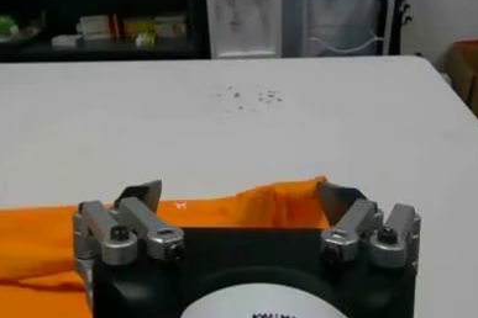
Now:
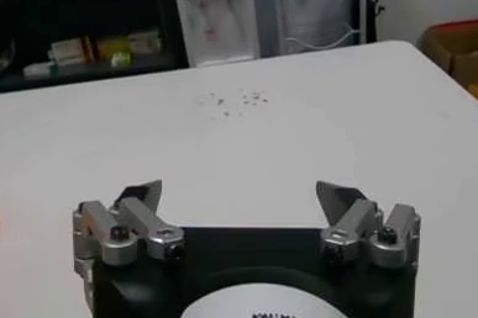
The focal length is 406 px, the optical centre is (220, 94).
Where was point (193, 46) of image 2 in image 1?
[217, 35]
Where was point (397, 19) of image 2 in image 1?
[423, 30]
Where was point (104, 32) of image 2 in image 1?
[132, 12]
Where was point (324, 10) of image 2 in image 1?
[350, 14]
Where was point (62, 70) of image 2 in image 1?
[88, 45]
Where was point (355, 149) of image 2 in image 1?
[356, 156]
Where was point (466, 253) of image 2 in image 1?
[442, 263]
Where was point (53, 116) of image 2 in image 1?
[79, 91]
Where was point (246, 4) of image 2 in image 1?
[273, 0]
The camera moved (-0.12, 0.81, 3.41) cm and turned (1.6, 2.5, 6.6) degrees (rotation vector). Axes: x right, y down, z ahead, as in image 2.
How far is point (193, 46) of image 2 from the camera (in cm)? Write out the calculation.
Same point in image 1: (217, 35)
Lens distortion: small
Without the rotation = (217, 35) rotated by (-1.6, -2.5, -6.6) degrees = (193, 48)
Parallax in y = 48 − 46 = 2 px, too small to triangulate
Estimated depth ≈ 167.7 cm
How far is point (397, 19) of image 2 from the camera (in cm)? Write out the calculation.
Same point in image 1: (423, 30)
Lens distortion: small
Without the rotation = (423, 30) rotated by (-1.6, -2.5, -6.6) degrees = (393, 21)
Parallax in x = 393 − 397 = -4 px, too small to triangulate
Estimated depth ≈ 199.3 cm
